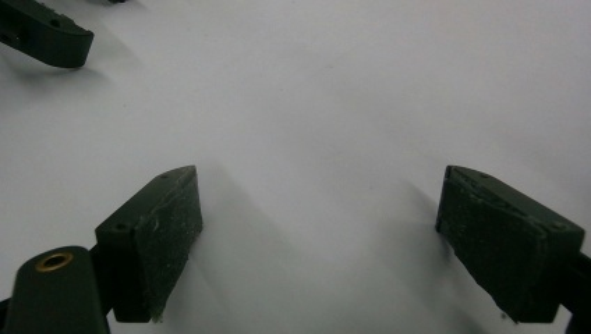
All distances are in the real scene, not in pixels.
Between the spot at (236, 102) and the spot at (282, 123), the distance is 22mm.
The actual distance between the spot at (480, 70) and the spot at (318, 109) is close to 76mm.
The camera's distance to the spot at (318, 109) comes out to 124mm.
The depth of the spot at (480, 70) is 133mm.
The spot at (517, 109) and the spot at (416, 160) sit about 52mm from each other.
From where the picture was taken, the spot at (236, 102) is about 125mm away.
The spot at (416, 160) appears at a camera distance of 112mm.
The spot at (282, 123) lies at roughly 120mm from the camera.
